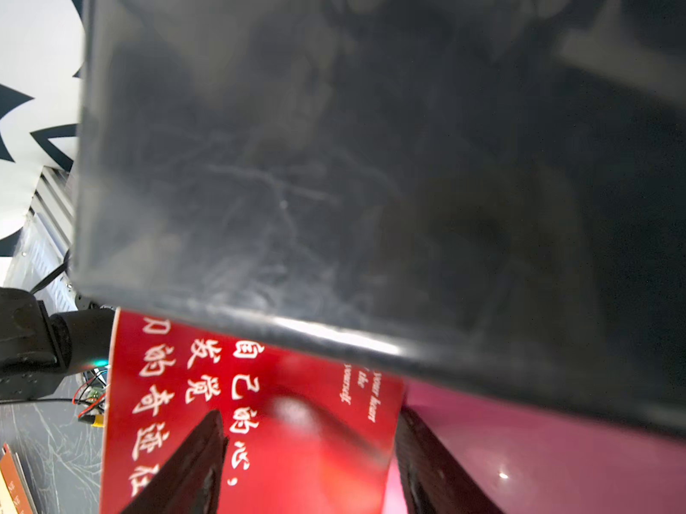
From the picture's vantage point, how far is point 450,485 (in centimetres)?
6.7

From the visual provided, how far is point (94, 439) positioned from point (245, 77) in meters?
0.474

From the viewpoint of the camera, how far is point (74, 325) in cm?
27.7

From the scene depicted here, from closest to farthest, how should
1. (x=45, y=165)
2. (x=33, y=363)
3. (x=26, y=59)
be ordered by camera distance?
(x=33, y=363) → (x=26, y=59) → (x=45, y=165)

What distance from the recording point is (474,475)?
118mm

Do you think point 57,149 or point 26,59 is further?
point 57,149

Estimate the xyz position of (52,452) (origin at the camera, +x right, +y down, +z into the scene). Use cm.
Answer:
(-40.7, 25.5, 36.6)

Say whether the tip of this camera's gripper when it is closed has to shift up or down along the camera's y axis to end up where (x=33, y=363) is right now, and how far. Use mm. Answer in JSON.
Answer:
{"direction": "down", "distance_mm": 35}

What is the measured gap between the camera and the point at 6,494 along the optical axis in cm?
38.6

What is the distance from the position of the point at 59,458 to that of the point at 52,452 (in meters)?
0.020

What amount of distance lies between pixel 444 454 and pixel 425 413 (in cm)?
4.5

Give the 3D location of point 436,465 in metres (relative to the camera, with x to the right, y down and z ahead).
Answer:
(0.023, 0.048, 0.073)

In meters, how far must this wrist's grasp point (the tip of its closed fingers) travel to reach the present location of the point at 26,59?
0.551

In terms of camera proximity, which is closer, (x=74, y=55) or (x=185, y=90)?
(x=185, y=90)

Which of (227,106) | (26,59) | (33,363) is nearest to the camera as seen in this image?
(227,106)

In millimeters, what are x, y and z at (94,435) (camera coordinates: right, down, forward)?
(-312, 209, 332)

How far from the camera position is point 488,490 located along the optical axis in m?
0.117

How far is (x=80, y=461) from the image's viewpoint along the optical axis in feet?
1.119

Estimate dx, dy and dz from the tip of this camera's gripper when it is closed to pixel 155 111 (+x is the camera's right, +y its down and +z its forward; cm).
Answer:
(-2.7, -7.6, -4.5)

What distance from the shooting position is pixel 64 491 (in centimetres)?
35.2

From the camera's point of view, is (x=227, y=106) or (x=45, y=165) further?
(x=45, y=165)

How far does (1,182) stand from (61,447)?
36.8 centimetres

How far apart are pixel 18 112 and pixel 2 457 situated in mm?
496

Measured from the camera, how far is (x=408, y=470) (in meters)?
0.091

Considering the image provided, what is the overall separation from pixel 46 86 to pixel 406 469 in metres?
0.584

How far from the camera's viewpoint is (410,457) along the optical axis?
8.8 cm

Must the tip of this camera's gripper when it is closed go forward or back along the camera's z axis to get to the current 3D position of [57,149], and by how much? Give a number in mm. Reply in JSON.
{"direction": "forward", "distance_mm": 315}
